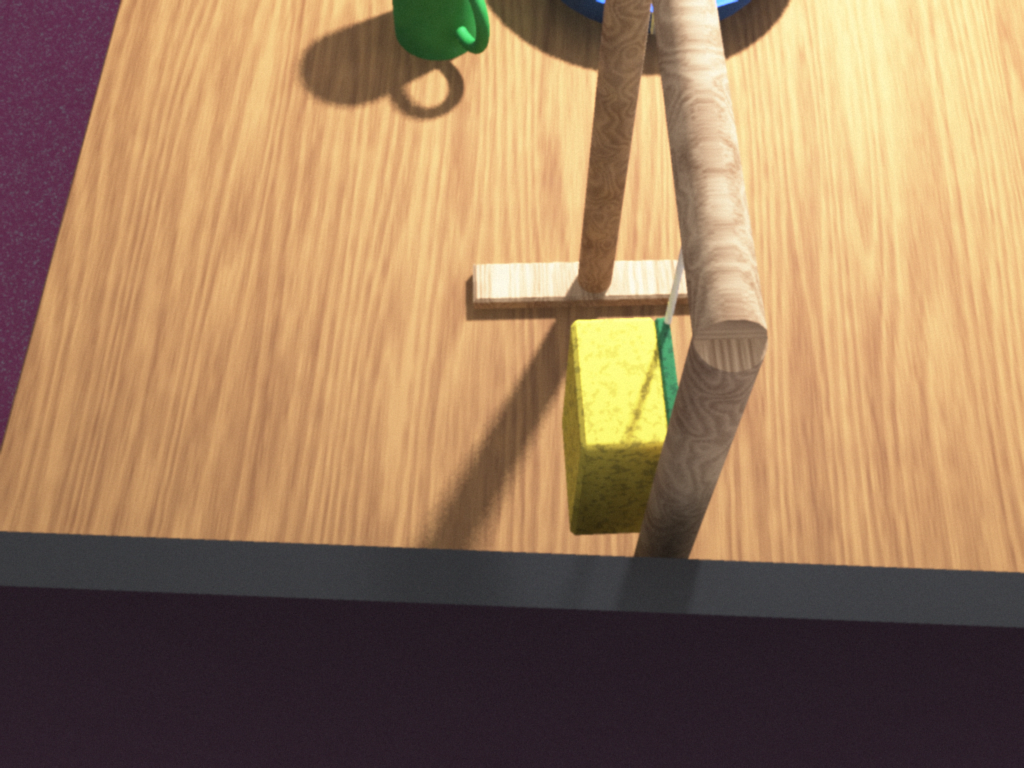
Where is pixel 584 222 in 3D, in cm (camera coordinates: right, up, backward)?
(4.4, 9.8, -74.6)

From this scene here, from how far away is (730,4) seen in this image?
89.0cm

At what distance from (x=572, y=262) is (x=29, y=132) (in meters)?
1.362

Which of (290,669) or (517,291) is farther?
(517,291)

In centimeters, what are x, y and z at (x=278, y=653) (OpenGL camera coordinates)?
(-9.2, -10.6, -48.2)

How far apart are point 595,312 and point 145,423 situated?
0.973 ft

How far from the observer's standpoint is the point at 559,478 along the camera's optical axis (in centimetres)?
75.0

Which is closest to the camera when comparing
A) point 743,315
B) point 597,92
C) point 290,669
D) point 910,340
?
point 743,315

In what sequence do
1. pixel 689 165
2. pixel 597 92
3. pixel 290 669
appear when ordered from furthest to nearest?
pixel 597 92
pixel 290 669
pixel 689 165

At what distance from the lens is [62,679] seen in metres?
0.530

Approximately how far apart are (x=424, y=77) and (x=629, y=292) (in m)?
0.243

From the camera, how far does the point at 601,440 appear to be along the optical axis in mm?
468

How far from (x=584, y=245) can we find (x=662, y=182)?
0.419ft

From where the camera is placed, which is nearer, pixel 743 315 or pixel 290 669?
pixel 743 315

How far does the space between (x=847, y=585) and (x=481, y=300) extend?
0.417 metres

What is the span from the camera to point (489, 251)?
0.831 meters

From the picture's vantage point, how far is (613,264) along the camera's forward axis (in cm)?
78.4

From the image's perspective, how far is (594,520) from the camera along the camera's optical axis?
529 millimetres

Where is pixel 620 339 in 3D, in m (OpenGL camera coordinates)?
(0.043, 0.018, -0.489)

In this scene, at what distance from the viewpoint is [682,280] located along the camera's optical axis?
0.807m

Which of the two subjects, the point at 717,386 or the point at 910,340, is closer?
the point at 717,386

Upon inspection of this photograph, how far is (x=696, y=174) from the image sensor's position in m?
0.389

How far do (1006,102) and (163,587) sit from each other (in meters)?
0.733
